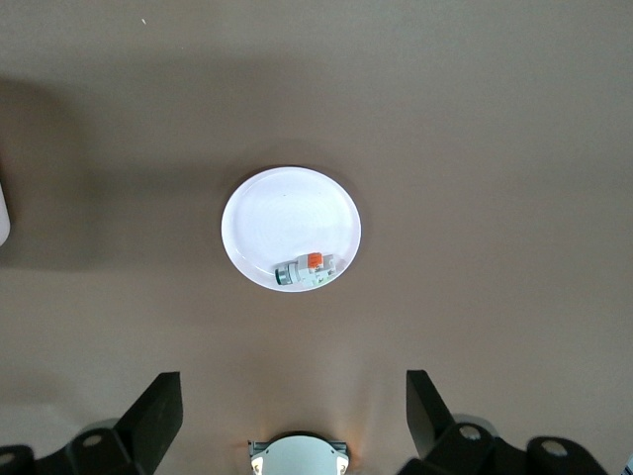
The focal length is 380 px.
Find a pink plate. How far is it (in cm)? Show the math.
Position in the image: (287, 213)
Edges: (222, 229), (361, 229)
Span in the image = 361 - 222 = 139 px
Real span ≈ 18.6 cm
Distance = focal length × real span / span in the image = 380 × 18.6 / 139 = 50.8 cm
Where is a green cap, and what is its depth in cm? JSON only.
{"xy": [302, 269], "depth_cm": 52.0}
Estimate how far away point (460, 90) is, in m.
0.449
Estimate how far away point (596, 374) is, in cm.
66.5
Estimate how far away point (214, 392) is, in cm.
66.5
